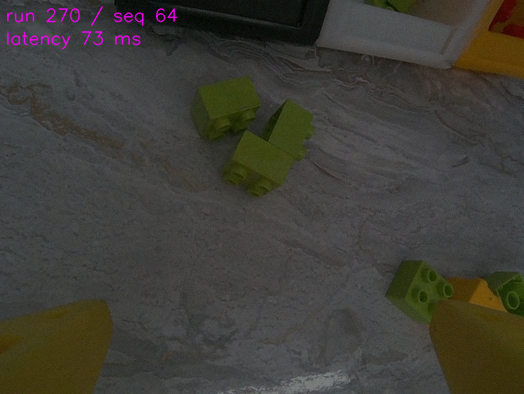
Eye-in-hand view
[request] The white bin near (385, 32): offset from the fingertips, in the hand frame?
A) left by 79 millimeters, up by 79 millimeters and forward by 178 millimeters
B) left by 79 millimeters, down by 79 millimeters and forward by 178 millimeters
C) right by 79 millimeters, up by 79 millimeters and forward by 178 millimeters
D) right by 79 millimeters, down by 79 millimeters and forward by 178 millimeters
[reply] C) right by 79 millimeters, up by 79 millimeters and forward by 178 millimeters
